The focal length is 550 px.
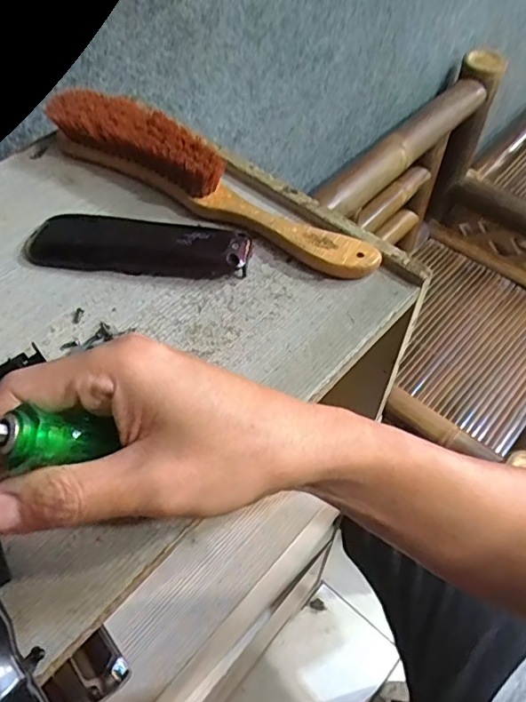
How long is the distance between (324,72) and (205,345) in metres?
0.537

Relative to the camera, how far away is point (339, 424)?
0.246 metres

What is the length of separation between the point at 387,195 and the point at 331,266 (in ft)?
2.081

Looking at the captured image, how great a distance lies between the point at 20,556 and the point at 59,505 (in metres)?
0.071

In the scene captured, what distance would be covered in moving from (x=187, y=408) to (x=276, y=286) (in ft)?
0.488

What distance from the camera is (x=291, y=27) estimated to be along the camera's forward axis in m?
0.612

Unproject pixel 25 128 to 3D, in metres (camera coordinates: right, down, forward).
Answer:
(-0.196, -0.184, 0.450)

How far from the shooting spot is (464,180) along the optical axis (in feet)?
3.577

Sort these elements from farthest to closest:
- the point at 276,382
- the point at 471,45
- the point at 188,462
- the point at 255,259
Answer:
the point at 471,45 > the point at 255,259 > the point at 276,382 > the point at 188,462

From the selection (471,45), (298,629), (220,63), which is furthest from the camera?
(298,629)

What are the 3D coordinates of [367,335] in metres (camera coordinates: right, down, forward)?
(0.062, -0.009, 0.321)

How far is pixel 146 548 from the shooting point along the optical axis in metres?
0.256

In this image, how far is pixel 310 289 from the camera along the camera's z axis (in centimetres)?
34.3

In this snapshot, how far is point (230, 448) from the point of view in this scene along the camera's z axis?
21.6 centimetres

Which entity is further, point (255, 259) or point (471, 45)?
point (471, 45)

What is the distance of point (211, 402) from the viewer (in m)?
0.218

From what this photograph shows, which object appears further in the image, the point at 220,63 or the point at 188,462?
the point at 220,63

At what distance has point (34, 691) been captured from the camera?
0.667ft

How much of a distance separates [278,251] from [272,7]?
367 millimetres

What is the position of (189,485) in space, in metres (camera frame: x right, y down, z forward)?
(-0.028, 0.052, 0.212)

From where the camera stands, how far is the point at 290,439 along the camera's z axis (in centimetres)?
22.8

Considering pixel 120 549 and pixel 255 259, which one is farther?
pixel 255 259

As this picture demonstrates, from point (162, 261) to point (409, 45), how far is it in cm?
68.0
